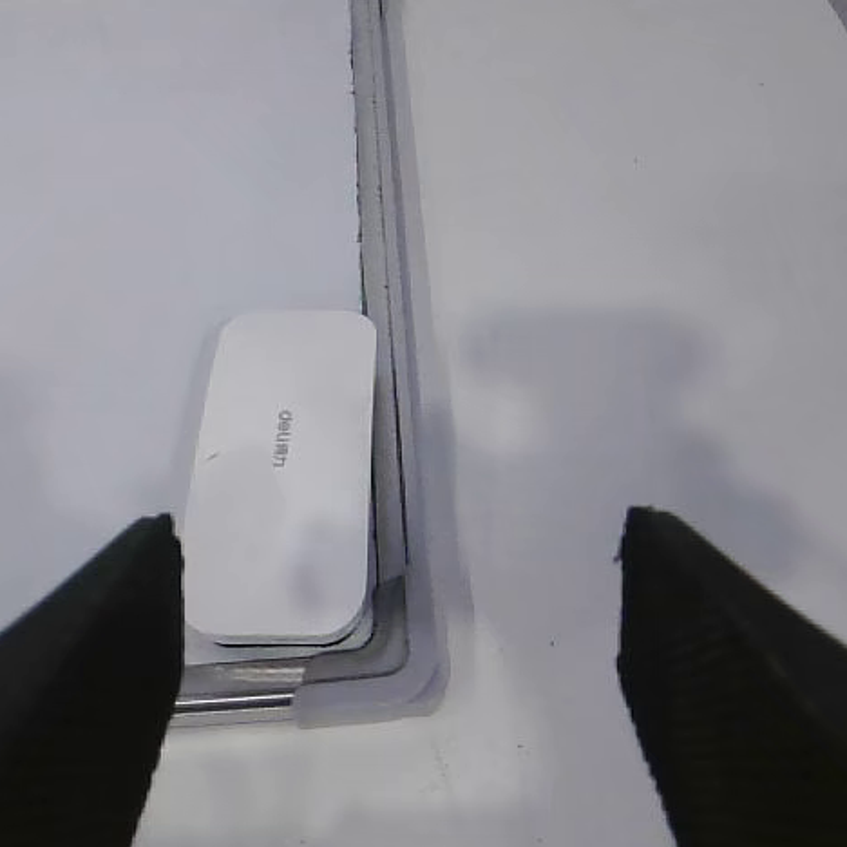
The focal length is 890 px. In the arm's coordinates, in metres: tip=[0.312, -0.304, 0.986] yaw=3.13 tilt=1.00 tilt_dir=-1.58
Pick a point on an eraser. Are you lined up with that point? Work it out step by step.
Eraser: pixel (279, 471)
Spot straight below the gripper: (389, 791)
Gap right in the image ≈ -0.037 m
Gap up in the image ≈ 0.099 m
Image right, in the arm's axes = (cos(yaw), sin(yaw)) = (cos(3.13), sin(3.13)) = (-1.000, 0.012)
Image up, in the arm's axes = (-sin(yaw), cos(yaw)) = (-0.012, -1.000)
Move = gap right × image right + gap up × image up = -0.037 × (-1.000, 0.012) + 0.099 × (-0.012, -1.000) = (0.036, -0.099) m
New position = tip + move = (0.312, -0.304) + (0.036, -0.099) = (0.348, -0.403) m
Length of the move = √(0.036² + (-0.099)²) = 0.105 m
Lined up (within 0.02 m)? 0.105 ≥ 0.02, so no
